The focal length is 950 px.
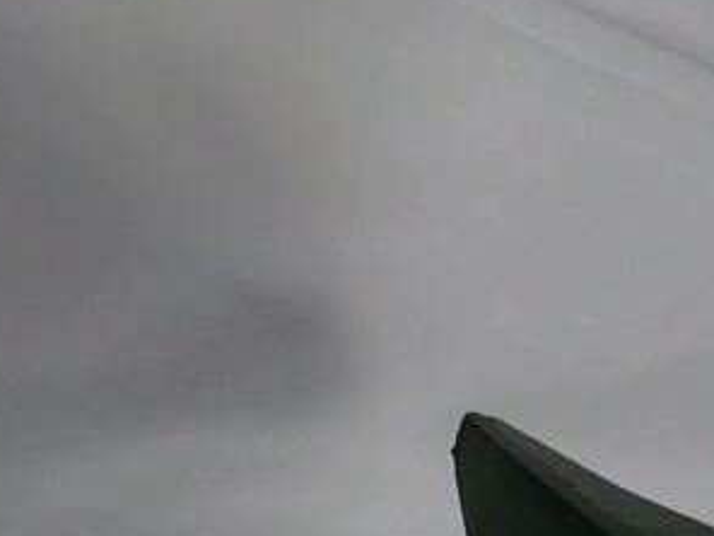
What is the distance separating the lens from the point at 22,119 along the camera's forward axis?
154 millimetres

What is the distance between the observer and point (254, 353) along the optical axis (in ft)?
0.594

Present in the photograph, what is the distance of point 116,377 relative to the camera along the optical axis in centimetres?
17.0

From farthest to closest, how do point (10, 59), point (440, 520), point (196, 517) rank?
1. point (440, 520)
2. point (196, 517)
3. point (10, 59)

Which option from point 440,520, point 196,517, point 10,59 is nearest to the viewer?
point 10,59

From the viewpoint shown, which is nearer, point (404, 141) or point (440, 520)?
point (404, 141)

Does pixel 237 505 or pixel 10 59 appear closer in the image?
pixel 10 59

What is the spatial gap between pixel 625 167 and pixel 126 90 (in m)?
0.108

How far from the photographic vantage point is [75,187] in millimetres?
160

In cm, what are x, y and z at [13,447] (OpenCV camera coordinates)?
(-6.2, 3.3, 16.3)

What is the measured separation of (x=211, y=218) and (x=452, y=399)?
0.219 ft

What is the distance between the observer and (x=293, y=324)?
0.184 m

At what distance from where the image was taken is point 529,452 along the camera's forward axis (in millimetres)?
128

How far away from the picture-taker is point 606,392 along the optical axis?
0.221m

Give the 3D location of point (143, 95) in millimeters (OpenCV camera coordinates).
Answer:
(-37, -30, 163)

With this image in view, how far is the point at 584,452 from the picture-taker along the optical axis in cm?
22.2

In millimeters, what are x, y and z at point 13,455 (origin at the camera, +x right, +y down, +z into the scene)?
(-62, 34, 163)

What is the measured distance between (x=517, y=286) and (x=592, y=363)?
28 mm

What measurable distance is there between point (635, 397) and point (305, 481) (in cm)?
8.1

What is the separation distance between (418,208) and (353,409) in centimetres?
4.2

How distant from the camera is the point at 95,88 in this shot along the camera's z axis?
15.9 cm

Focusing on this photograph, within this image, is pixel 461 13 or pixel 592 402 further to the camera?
pixel 592 402

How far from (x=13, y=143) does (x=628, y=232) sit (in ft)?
0.429
